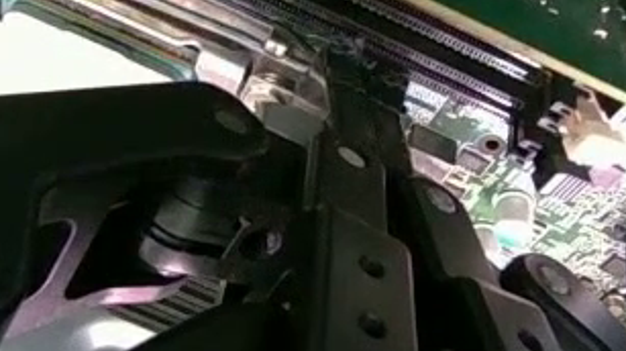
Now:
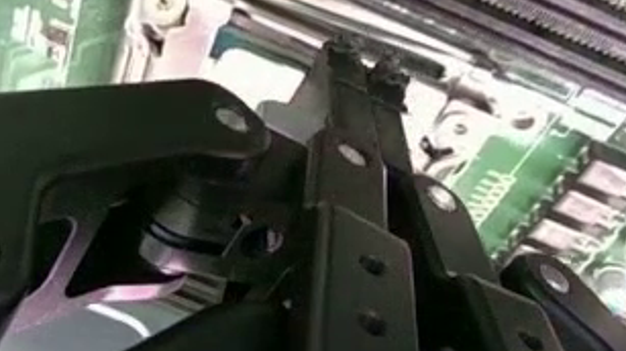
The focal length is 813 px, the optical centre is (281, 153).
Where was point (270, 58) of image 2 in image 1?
[56, 23]
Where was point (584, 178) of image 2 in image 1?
hidden
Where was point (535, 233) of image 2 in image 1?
hidden
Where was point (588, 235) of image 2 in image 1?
hidden
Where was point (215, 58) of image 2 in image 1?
out of view
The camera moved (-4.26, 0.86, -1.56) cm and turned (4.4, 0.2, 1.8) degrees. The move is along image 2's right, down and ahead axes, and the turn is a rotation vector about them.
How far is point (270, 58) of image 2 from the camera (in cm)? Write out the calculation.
Match in image 1: (56, 23)
Lens distortion: small
Corrected for the turn = (56, 23) rotated by (-4.4, -0.2, -1.8) degrees = (52, 93)
Shift in x = 52 − 270 = -218 px
Pixels from centre = 52 − 281 = -229 px
Depth = (focal length × move right − pixels from centre × move ahead) / shift = (813 × (-4.26) − (-229) × (-1.56)) / (-218) = (-3463.38 − 357.24) / (-218) = -3820.62 / (-218) = 17.5 cm
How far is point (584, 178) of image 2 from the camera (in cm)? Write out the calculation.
Match in image 1: hidden, so can't triangulate
Depth by eye ≈ 17.6 cm
